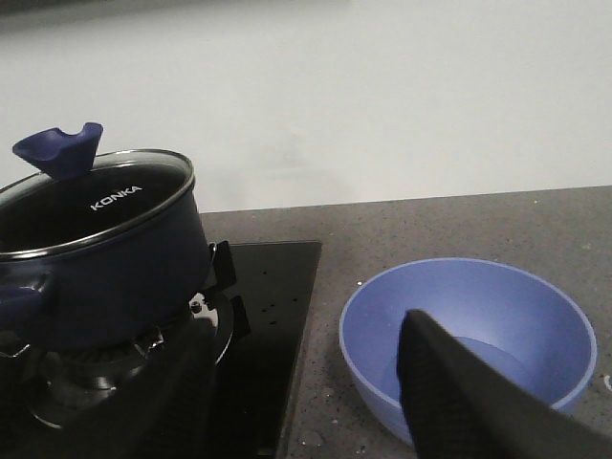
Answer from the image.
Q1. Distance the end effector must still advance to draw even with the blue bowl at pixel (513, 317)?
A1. 19.1cm

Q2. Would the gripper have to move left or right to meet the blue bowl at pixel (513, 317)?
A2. right

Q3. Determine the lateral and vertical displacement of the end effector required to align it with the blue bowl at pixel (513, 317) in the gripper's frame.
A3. right 14.8cm, down 11.4cm

